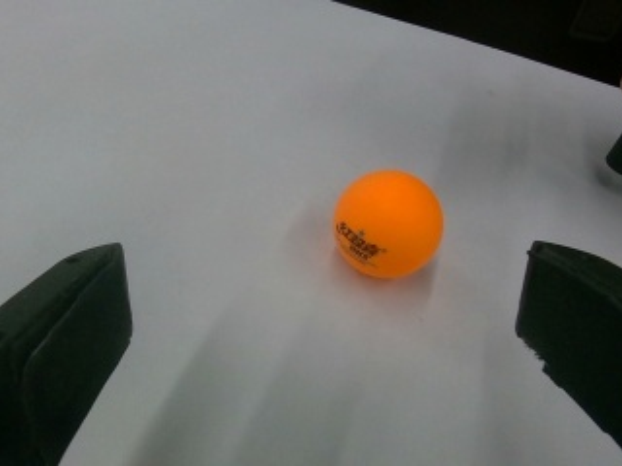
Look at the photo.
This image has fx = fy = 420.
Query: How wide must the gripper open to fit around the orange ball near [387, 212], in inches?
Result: 1.5 in
